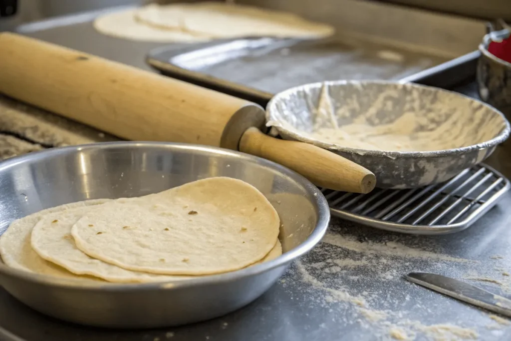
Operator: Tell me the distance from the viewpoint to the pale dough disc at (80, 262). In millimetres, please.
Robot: 591mm
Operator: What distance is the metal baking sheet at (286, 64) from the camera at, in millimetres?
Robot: 1043mm
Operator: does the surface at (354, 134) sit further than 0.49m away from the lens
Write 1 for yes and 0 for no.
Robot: 1
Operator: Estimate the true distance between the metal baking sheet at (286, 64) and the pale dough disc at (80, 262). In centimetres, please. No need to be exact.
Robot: 51cm
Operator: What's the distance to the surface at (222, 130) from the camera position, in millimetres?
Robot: 739mm
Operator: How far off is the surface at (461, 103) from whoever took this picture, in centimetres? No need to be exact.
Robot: 80cm
